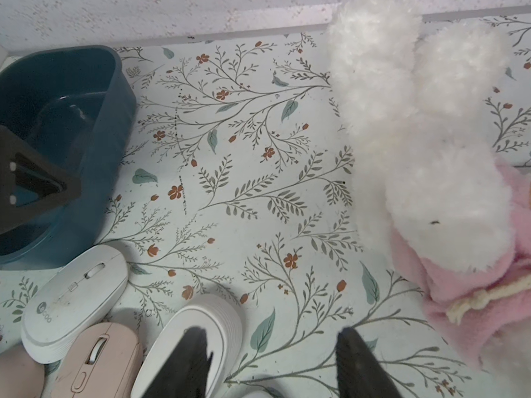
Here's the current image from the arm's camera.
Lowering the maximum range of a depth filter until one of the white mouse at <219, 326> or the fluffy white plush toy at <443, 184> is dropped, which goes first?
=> the white mouse
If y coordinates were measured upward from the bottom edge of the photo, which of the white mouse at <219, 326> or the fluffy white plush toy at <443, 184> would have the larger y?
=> the fluffy white plush toy
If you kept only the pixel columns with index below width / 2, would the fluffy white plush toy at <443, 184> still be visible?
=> no
